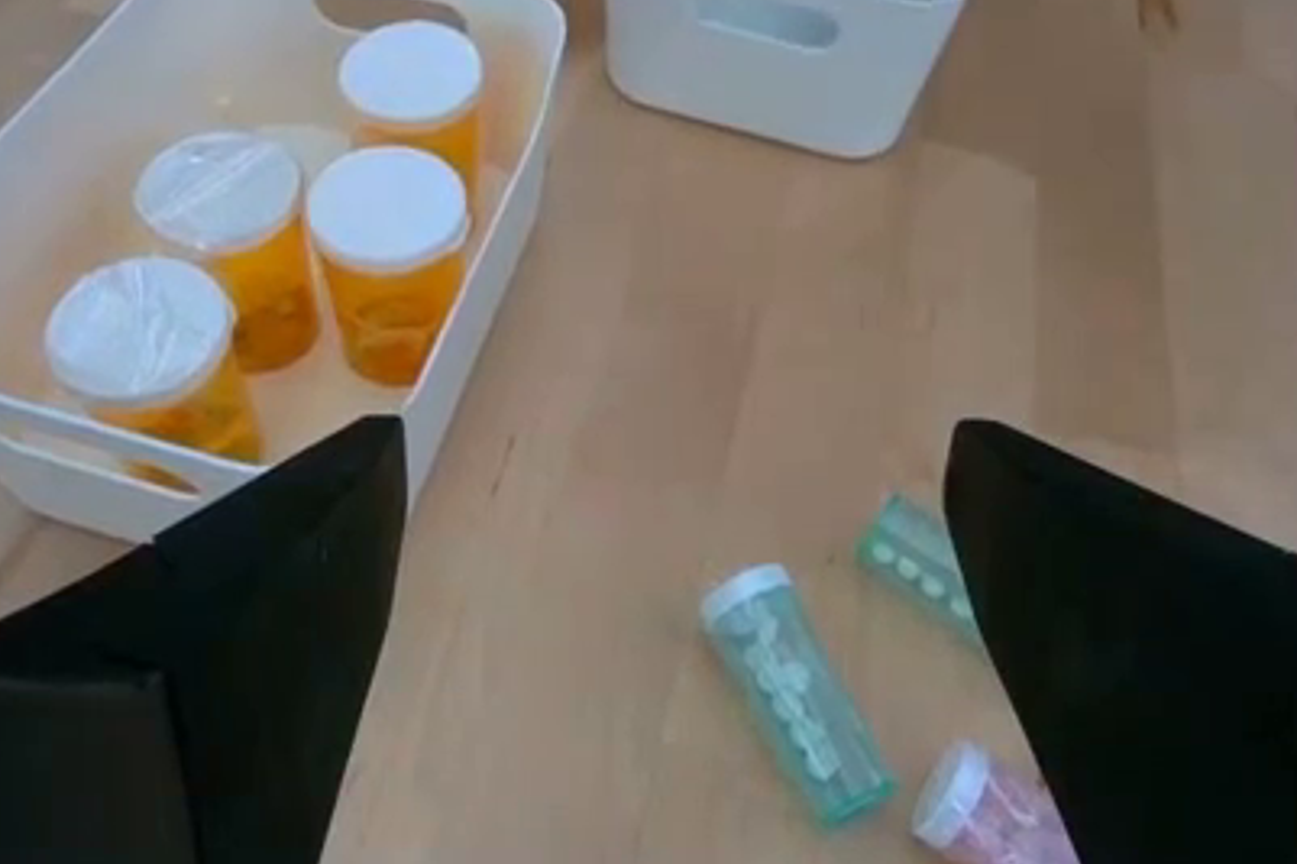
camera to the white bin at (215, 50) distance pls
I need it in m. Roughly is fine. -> 0.37 metres
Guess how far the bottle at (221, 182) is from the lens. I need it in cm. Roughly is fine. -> 30 centimetres
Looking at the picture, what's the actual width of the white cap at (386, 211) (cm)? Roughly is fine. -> 4 centimetres
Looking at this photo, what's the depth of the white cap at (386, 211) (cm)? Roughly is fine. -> 29 centimetres
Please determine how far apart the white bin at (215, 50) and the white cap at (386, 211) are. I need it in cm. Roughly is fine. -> 13 centimetres
